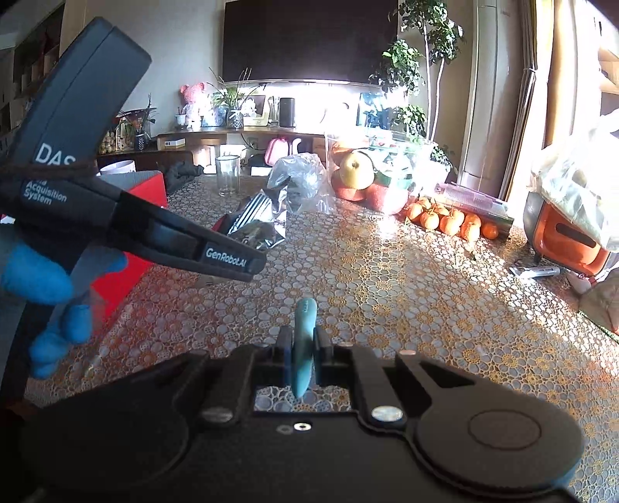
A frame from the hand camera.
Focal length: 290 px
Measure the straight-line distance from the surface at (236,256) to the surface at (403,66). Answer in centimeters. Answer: The direct distance between the surface at (236,256) and the surface at (403,66) works out to 171.9 cm.
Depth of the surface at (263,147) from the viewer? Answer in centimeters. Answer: The estimated depth of the surface at (263,147) from the camera is 201.0 cm.
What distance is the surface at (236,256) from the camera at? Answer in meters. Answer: The depth of the surface at (236,256) is 0.128 m.
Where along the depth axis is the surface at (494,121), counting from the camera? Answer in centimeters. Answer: Along the camera's viewing axis, the surface at (494,121) is 118.1 cm out.
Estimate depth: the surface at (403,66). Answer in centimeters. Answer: In camera coordinates, the surface at (403,66) has a depth of 128.8 cm.
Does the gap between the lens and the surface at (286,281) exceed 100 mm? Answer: Yes.
